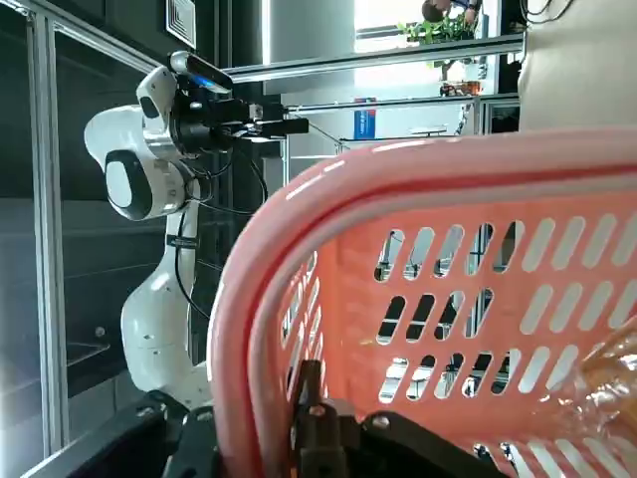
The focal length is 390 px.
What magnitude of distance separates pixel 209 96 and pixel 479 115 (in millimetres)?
1578

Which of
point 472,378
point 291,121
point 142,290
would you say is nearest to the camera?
point 472,378

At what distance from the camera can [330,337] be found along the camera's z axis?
0.734 ft

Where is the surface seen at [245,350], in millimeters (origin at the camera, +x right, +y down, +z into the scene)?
(-17, 25, 87)

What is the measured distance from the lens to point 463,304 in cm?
21.8

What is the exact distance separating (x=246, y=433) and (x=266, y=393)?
1.1 cm

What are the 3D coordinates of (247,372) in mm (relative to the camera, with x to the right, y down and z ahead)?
(-17, 31, 89)

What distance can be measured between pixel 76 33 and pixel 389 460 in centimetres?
125.8

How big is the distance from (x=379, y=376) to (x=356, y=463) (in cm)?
14.9

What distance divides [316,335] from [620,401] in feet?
0.62

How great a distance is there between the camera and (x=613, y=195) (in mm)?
201

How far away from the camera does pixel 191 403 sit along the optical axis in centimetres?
62.2

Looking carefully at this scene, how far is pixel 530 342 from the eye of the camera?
0.23m

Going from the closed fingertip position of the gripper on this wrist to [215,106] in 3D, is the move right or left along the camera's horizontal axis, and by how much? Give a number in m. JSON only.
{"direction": "left", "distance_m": 0.123}

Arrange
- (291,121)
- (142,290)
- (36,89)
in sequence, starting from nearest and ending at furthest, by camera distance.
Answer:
(291,121), (142,290), (36,89)

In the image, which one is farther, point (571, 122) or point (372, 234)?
point (571, 122)

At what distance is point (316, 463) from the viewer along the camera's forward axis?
0.262ft

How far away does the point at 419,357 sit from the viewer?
22.8cm

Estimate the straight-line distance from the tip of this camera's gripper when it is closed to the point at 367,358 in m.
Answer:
0.09

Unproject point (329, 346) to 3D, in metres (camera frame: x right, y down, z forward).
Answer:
(0.006, 0.061, 0.224)

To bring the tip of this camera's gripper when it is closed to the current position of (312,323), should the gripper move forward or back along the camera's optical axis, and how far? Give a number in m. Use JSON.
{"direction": "forward", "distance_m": 0.036}

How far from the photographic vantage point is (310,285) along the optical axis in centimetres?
18.8

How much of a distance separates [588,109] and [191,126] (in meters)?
0.60

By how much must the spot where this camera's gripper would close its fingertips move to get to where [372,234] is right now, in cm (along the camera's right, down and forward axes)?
(3.9, -5.8, 6.6)

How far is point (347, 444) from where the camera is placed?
0.315 ft

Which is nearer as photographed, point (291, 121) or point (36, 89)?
point (291, 121)

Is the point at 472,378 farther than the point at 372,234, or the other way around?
the point at 472,378
